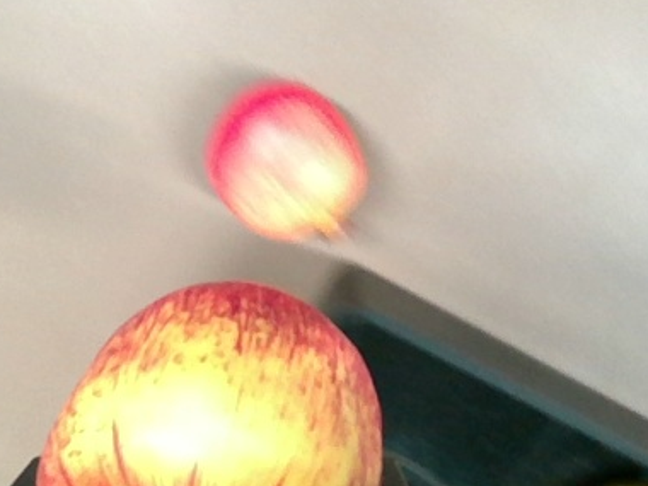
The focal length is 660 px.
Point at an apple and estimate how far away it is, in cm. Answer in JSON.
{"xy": [208, 474], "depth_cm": 11.1}
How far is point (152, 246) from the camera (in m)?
0.41
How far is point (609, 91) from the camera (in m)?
0.35
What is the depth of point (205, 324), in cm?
12.8
